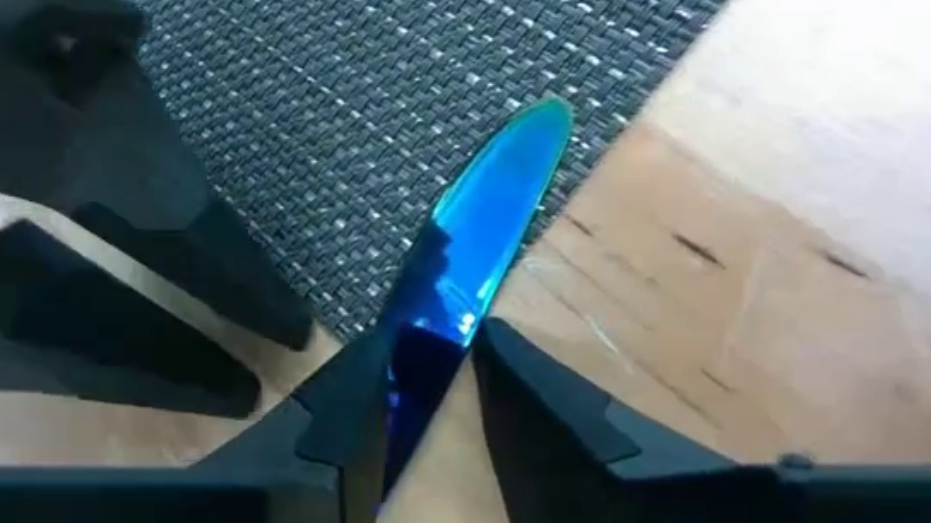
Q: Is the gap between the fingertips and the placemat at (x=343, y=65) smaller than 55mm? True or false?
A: false
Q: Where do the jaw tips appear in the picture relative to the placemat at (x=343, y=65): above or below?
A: below
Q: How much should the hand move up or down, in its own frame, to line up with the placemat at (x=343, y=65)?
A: 54mm up
